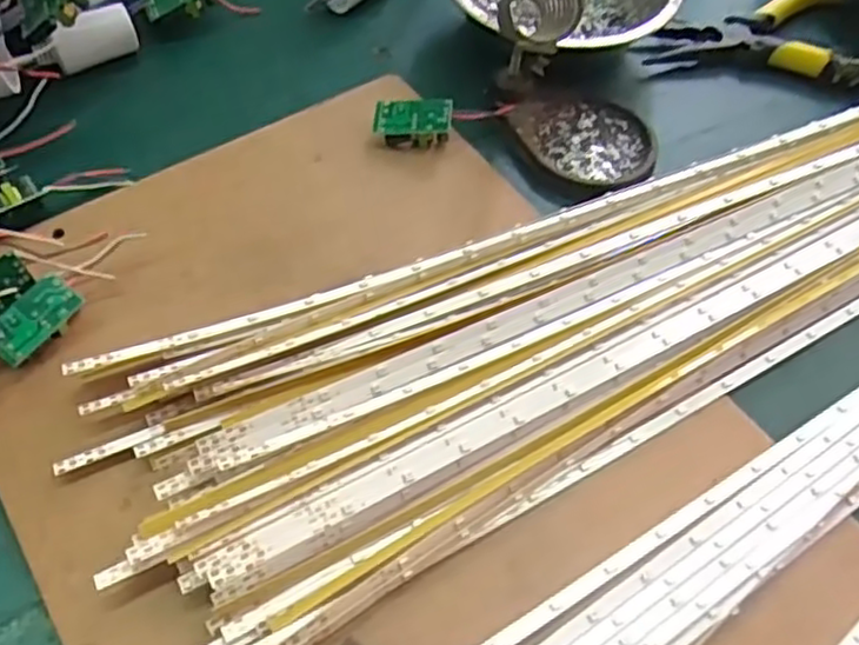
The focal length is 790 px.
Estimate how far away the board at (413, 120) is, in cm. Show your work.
Opposite edges: (372, 123), (452, 123)
Real size ≈ 4.0 cm
Apparent size = 452 - 372 = 80 px
Distance = focal length × real size / apparent size = 790 × 4.0 / 80 = 39.5 cm
